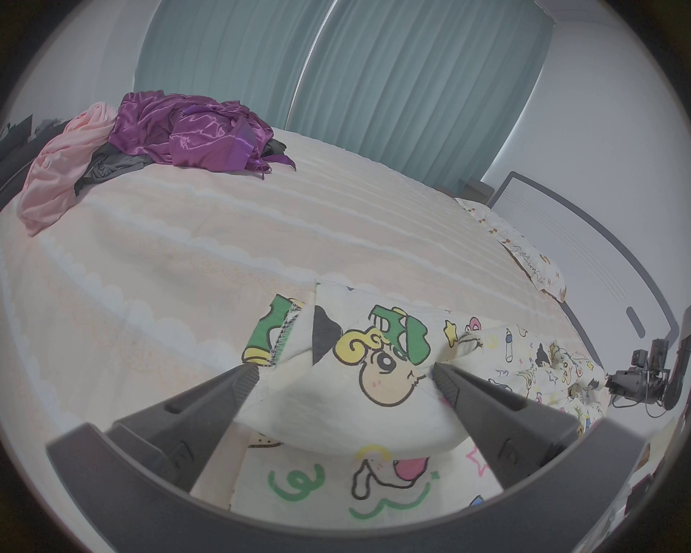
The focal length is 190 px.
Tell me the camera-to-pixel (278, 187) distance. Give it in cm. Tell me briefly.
The camera is separated from pixel (278, 187) by 24.8 cm.
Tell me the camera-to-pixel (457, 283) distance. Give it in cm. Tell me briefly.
The camera is separated from pixel (457, 283) by 22.9 cm.
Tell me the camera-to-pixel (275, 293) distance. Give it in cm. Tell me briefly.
The camera is separated from pixel (275, 293) by 12.2 cm.
